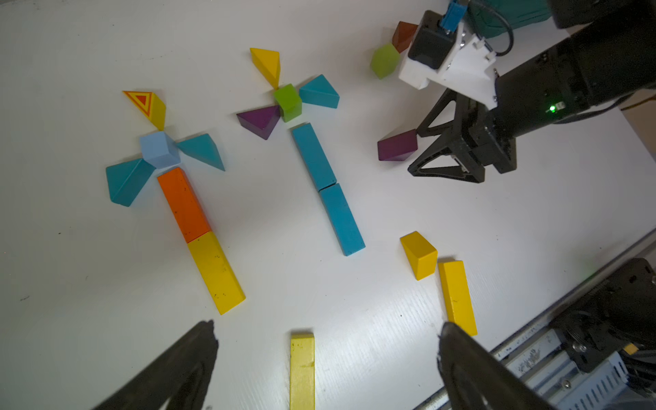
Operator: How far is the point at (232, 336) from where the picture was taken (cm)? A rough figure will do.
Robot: The camera is 28 cm from the point at (232, 336).
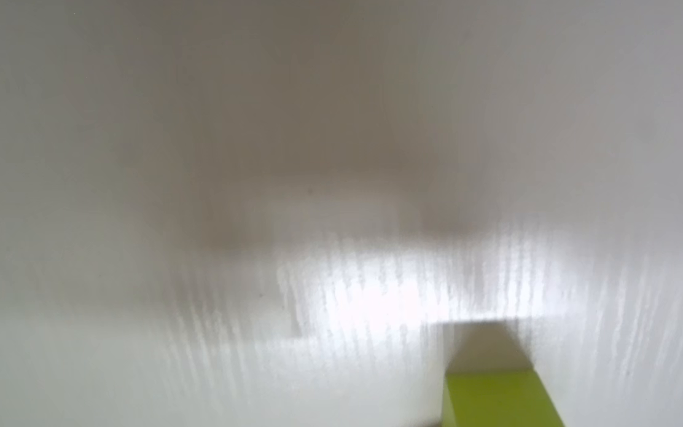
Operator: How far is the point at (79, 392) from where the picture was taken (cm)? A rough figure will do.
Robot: The camera is 13 cm from the point at (79, 392).
